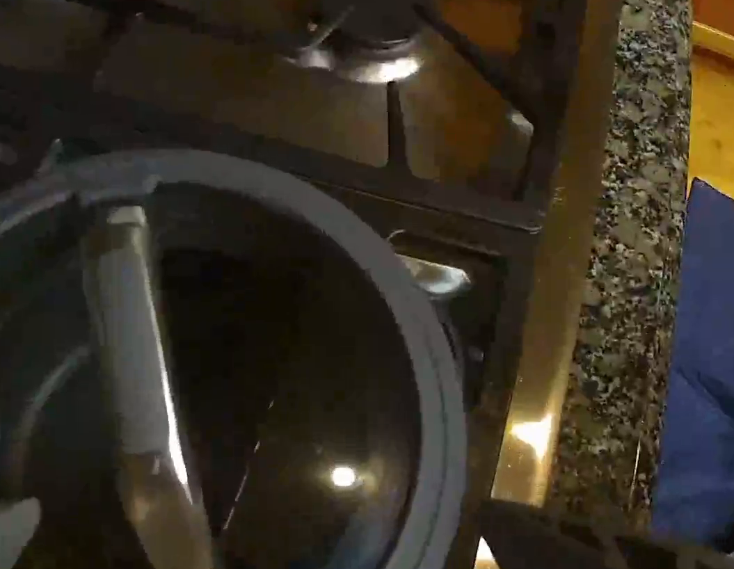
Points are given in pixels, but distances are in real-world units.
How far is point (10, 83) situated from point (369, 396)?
25.8 cm

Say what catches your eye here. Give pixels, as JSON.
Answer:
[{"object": "pot lid", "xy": [281, 407]}]

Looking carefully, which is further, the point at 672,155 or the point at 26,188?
the point at 672,155

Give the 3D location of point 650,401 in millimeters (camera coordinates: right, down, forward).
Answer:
(137, 55, 332)

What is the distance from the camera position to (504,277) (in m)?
0.309

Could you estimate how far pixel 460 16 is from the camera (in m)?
0.402

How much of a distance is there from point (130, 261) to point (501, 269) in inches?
8.64

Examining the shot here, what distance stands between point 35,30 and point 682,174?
37.0 centimetres

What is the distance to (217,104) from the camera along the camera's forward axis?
34.6 cm

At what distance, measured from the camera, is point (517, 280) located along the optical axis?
12.06 inches

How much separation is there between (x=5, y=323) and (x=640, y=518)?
0.275 metres

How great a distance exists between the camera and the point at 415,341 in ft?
0.556

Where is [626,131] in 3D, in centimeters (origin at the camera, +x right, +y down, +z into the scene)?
(14.9, -8.7, 40.0)

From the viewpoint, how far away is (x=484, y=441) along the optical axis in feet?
0.888

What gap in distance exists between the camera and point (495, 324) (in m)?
0.295

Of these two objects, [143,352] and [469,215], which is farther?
[469,215]

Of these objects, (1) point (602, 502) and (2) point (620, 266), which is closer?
(1) point (602, 502)

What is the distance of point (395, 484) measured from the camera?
0.515 ft
